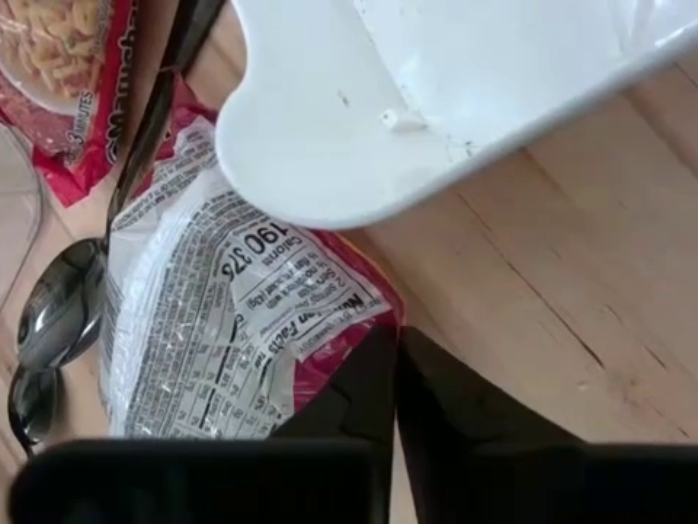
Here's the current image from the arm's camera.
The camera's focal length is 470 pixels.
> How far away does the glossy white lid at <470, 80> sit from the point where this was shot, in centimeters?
12.4 cm
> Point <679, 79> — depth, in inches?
4.3 in
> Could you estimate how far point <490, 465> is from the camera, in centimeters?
5.1 cm
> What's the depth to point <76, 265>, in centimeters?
20.5 cm
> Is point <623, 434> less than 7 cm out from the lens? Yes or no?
no
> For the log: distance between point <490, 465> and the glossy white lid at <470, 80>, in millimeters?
103 mm
